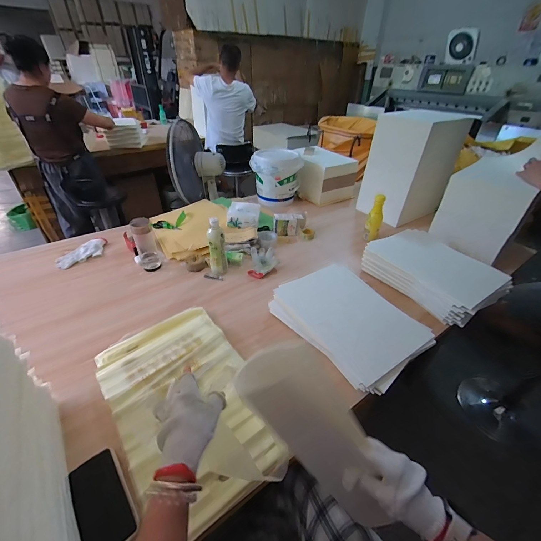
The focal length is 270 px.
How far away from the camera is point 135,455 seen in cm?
53.1

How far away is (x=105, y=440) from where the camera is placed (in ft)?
1.845

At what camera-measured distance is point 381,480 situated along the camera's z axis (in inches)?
15.65

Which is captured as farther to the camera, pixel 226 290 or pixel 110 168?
pixel 110 168

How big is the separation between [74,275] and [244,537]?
103.4 centimetres

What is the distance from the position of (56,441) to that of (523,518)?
1.940m

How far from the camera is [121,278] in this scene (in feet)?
3.178

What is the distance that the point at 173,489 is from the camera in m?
0.304

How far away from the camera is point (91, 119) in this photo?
172.1 centimetres

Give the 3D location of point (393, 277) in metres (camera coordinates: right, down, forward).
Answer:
(0.428, 0.026, 0.952)

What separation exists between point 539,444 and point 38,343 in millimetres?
2079

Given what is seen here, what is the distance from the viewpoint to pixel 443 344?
4.981 ft

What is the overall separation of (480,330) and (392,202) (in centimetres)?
74.7

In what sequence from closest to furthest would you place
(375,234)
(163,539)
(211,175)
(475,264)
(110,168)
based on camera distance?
(163,539) < (475,264) < (375,234) < (211,175) < (110,168)

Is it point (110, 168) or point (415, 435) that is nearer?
point (415, 435)

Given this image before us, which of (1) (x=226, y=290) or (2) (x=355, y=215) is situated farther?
(2) (x=355, y=215)

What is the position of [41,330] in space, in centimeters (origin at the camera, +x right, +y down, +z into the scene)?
(-62.4, 16.5, 74.4)

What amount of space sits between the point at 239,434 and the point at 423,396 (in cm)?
143.0

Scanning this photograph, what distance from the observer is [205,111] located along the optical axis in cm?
228.3

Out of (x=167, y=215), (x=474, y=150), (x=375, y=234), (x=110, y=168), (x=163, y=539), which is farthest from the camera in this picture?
(x=110, y=168)

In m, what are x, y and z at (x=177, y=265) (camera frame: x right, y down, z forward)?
(-0.352, -0.020, 1.035)

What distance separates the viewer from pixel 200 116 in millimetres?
2381

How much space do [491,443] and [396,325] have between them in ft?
3.885
